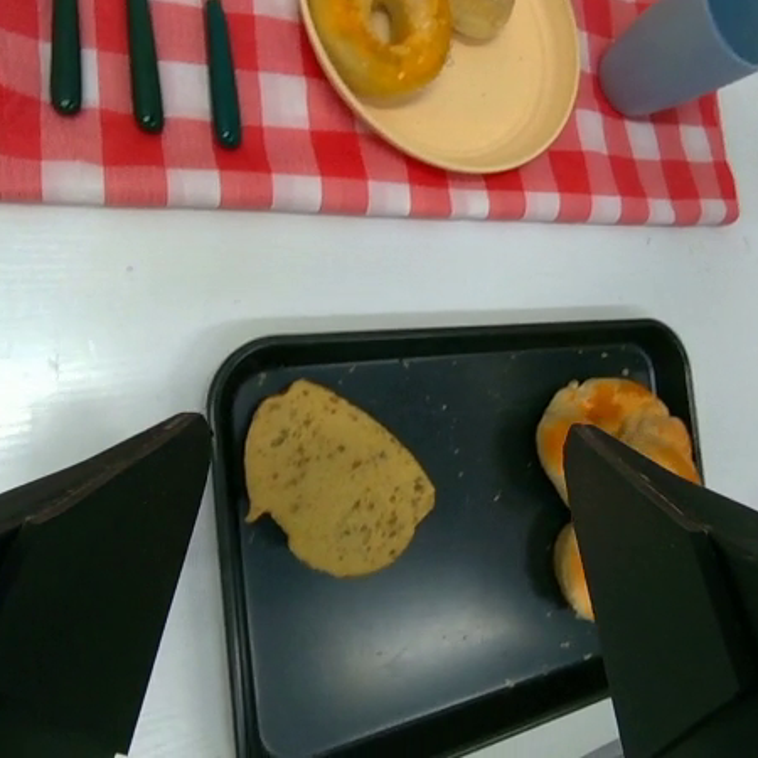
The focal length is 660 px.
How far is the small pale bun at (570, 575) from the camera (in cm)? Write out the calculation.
True size ≈ 5.1 cm
Edges: (560, 533), (580, 615)
Apparent size = √((580 − 560)² + (615 − 533)²) = 84 px
Depth = focal length × true size ÷ apparent size = 660 × 5.1 ÷ 84 = 40.1 cm
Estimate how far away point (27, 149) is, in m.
0.305
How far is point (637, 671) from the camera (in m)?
0.105
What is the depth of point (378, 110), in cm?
39.4
